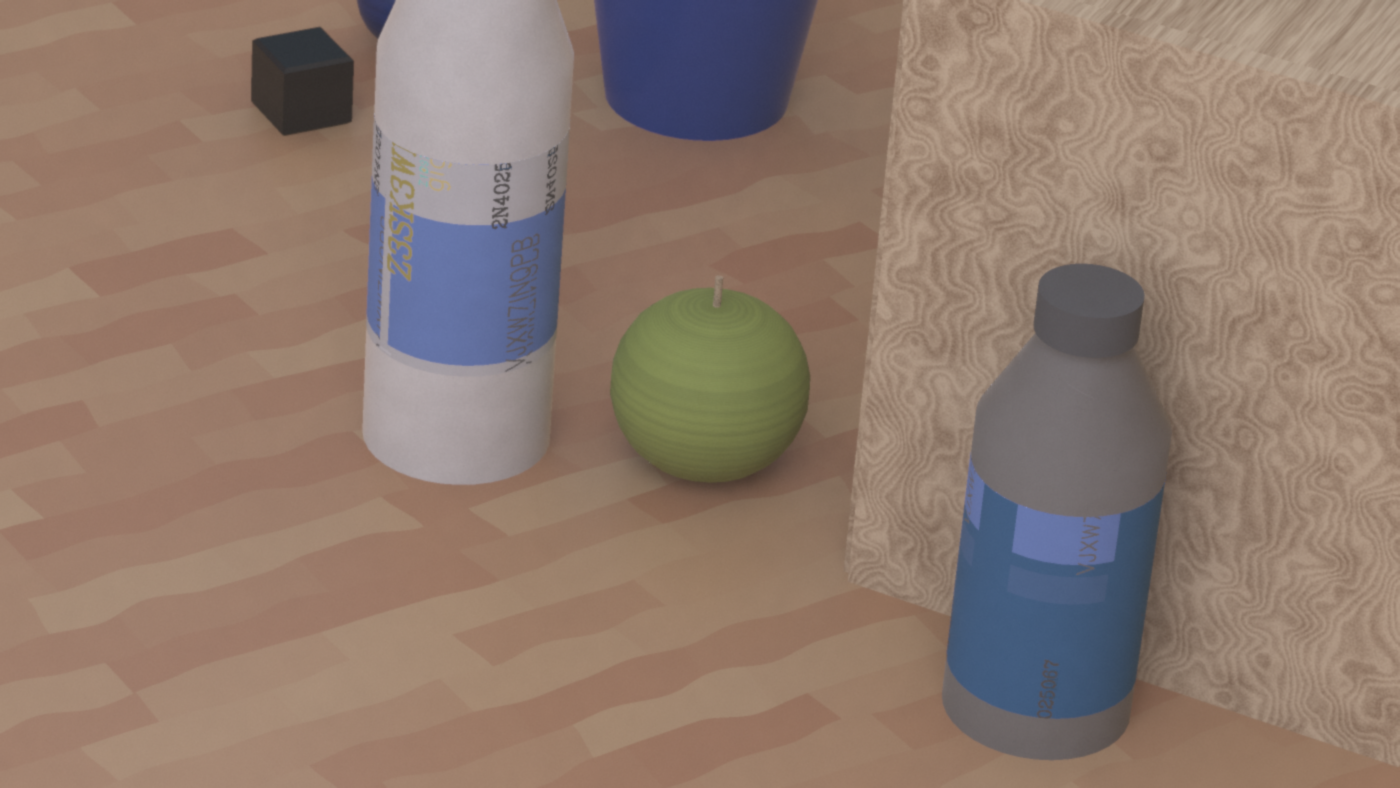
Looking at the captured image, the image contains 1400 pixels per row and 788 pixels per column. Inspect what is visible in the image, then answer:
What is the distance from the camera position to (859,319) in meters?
1.546

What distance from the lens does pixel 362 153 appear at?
1.619m

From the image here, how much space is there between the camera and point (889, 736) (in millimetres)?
1344

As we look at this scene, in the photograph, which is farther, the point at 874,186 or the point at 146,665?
the point at 874,186

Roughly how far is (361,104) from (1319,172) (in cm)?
48.2

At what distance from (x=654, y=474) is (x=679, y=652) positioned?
98mm

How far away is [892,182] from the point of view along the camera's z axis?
1.337m

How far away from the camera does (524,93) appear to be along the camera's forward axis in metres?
1.374

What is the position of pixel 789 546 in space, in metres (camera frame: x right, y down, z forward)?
(0.028, 0.047, 1.425)

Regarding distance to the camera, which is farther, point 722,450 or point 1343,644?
point 722,450

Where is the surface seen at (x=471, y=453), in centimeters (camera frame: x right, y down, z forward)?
(-7.2, 1.9, 143.6)

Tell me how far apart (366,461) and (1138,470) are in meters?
0.277

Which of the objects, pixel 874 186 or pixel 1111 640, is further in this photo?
pixel 874 186

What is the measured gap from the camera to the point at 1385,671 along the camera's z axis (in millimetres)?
1335

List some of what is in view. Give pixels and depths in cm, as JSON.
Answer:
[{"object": "block", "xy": [302, 81], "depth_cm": 161.6}]

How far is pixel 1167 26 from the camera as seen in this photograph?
1283 mm

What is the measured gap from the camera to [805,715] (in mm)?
1350

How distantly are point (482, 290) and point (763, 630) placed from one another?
13.6cm
